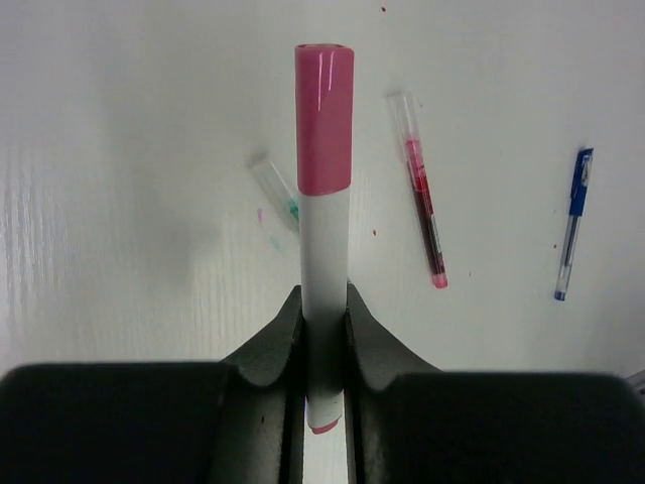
In terms of depth, which comes first from the camera: the pink pen at <324, 242> or the table at <121, 151>? the pink pen
Can you measure the pink pen at <324, 242> to the table at <121, 151>? Use inches. about 5.2 inches
How long would a straight line from the spot at <261, 110> to the spot at <276, 419> be? Use inches. about 7.1 inches
Figure out whether the spot at <124, 101> or the spot at <249, 126> is nearer the camera. the spot at <124, 101>
